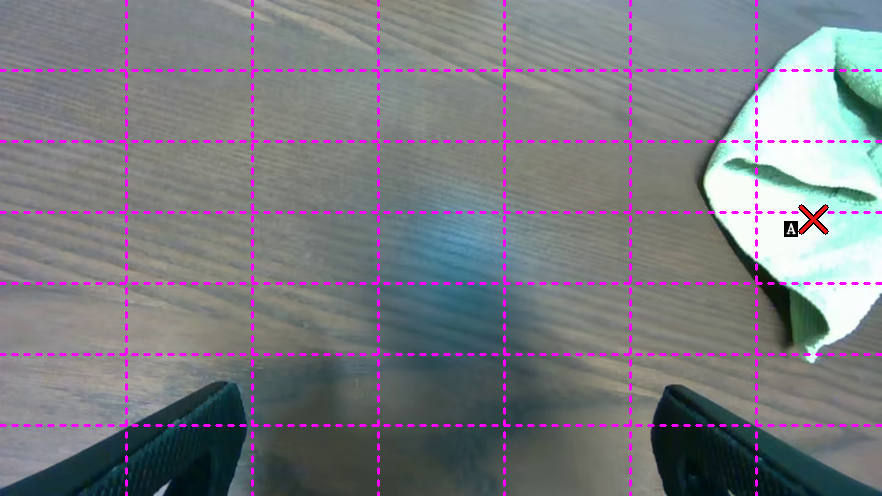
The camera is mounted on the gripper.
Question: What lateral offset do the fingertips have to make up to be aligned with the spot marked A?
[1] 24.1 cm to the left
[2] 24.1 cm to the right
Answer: 2

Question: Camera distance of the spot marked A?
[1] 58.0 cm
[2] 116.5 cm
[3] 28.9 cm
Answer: 3

